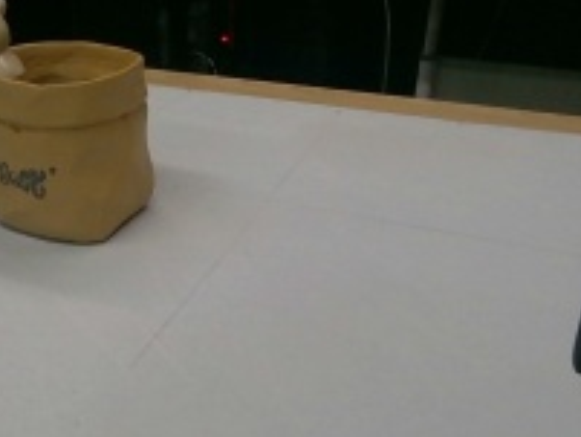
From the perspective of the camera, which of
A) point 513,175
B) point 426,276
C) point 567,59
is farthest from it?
point 567,59

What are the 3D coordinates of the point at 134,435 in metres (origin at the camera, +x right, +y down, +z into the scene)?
(-0.048, 0.066, 0.187)

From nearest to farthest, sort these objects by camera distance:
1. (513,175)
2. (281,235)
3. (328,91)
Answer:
(281,235), (513,175), (328,91)

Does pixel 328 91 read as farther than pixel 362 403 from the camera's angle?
Yes

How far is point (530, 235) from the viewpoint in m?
0.298

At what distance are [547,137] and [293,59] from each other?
4.847 feet

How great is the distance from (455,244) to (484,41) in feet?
4.850

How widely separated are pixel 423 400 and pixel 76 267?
152mm

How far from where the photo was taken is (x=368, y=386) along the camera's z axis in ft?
0.690

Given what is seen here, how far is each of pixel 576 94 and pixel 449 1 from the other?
38.2cm

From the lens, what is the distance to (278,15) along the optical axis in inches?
70.52

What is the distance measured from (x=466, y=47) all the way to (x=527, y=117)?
125.3 centimetres

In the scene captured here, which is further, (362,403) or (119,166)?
(119,166)

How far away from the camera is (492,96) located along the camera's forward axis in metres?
1.683

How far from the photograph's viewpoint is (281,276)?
265 millimetres

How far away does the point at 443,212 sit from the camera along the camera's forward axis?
31.7 cm

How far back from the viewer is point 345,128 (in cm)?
41.5

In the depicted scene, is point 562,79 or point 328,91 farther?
point 562,79

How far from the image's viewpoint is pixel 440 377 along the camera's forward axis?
8.48 inches

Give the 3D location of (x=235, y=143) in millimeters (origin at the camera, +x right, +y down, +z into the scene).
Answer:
(-35, -47, 390)

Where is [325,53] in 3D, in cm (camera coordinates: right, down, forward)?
(9.0, -45.1, 175.1)

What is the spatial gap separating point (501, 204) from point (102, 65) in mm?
208

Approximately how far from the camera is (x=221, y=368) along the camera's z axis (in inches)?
8.43
